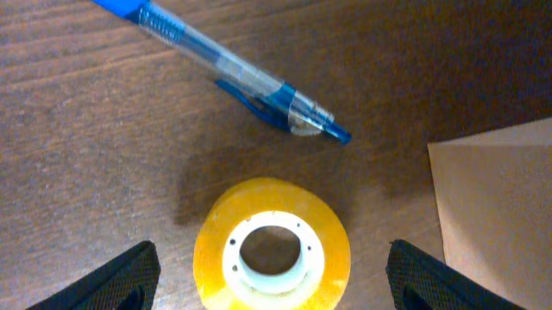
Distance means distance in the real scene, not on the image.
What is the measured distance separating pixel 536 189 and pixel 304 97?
0.074m

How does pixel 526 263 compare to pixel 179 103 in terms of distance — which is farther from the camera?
pixel 179 103

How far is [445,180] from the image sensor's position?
11.3cm

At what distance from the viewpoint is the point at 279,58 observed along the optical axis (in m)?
0.112

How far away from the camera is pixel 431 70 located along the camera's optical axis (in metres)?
0.119

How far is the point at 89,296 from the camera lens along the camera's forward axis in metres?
0.061

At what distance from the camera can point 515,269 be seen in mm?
86

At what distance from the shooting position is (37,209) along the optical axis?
0.347ft

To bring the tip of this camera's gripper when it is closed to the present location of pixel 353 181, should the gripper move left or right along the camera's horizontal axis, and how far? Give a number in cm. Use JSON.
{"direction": "right", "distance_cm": 3.3}

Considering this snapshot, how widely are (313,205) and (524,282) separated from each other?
2.62 inches

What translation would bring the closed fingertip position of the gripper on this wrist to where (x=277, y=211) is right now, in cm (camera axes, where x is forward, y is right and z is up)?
(0.1, 0.1, 1.5)

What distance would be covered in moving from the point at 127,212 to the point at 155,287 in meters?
0.032

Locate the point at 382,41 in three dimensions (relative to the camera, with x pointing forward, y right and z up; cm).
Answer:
(11.6, 4.4, 4.7)

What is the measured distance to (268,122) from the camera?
4.34 inches

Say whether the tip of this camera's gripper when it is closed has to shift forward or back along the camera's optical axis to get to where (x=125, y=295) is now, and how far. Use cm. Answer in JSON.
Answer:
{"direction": "back", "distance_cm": 2.0}

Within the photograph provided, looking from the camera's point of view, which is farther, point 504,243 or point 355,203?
point 355,203

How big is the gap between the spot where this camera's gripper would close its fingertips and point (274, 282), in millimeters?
19

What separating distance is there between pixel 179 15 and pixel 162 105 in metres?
0.035

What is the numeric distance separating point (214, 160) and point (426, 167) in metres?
0.090

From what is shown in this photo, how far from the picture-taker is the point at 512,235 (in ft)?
0.278

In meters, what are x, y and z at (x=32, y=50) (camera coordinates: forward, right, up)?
(0.103, -0.091, 0.039)

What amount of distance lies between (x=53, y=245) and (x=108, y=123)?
2.05 inches

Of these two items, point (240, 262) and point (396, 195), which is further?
point (396, 195)

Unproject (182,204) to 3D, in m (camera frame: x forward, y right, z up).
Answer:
(0.111, -0.038, -0.019)

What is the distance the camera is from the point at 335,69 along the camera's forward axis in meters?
0.114
